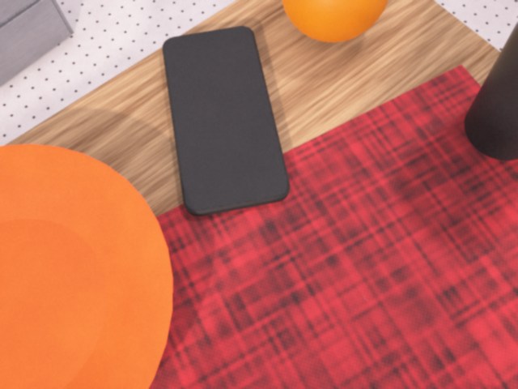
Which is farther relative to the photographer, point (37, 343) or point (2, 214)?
point (2, 214)

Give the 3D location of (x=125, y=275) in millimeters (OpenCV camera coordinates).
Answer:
(-79, 48, 263)

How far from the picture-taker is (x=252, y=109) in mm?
307

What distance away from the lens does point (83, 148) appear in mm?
307

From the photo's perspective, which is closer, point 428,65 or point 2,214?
point 2,214

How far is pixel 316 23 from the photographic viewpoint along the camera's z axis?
299mm

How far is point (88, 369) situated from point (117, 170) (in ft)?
0.411

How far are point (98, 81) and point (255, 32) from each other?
1.069m

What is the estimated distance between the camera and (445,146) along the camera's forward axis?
0.992 ft

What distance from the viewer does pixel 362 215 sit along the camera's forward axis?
0.934 feet

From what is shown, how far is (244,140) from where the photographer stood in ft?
0.975

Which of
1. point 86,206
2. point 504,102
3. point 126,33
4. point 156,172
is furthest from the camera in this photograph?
point 126,33

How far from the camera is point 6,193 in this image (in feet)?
0.929

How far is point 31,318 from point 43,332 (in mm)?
12

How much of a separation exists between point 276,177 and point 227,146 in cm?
4.0

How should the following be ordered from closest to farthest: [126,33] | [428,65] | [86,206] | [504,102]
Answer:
[504,102] → [86,206] → [428,65] → [126,33]

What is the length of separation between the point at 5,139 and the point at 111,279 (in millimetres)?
1146

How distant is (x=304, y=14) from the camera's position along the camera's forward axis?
298 millimetres

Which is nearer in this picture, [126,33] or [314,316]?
[314,316]

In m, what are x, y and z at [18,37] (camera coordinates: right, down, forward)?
(-0.658, -0.428, 1.213)

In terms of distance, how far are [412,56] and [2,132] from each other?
3.997 feet

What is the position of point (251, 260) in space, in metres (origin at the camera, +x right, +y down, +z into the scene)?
(-0.005, 0.041, 0.275)

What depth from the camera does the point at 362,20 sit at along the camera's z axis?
297 mm
